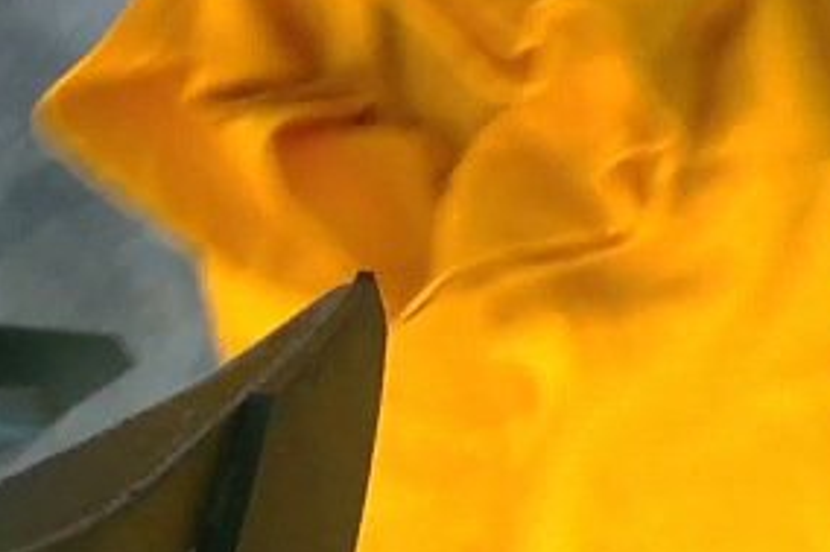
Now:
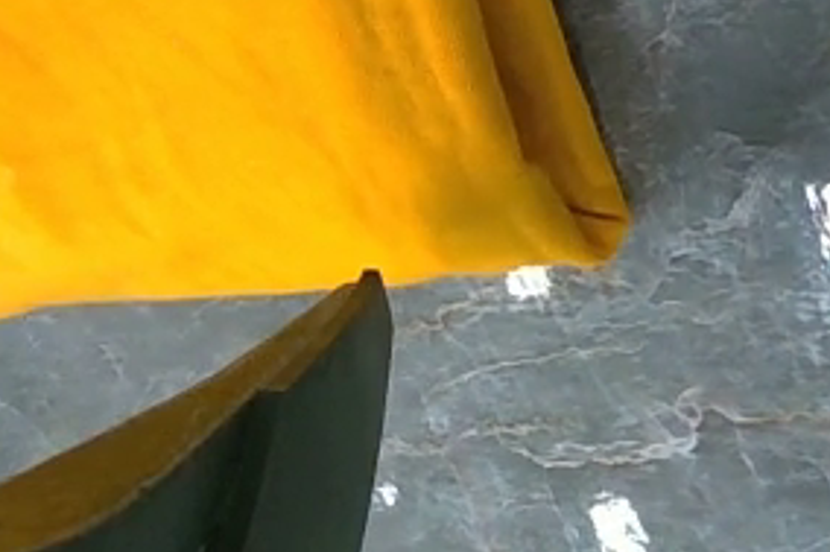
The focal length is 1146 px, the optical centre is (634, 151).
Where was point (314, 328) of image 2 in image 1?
on the gripper
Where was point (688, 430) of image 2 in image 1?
out of view
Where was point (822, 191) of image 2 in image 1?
out of view
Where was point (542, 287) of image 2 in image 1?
out of view
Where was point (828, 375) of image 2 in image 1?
out of view
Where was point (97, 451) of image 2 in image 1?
on the gripper
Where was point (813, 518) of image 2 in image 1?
out of view
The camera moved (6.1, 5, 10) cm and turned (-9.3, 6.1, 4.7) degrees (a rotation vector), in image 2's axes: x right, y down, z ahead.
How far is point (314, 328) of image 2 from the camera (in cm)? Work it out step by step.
Same point in image 1: it moves with the camera, so can't triangulate
Depth ~ 12.6 cm
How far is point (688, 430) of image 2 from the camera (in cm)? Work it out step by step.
Same point in image 1: out of view, so can't triangulate
Depth ~ 17.7 cm
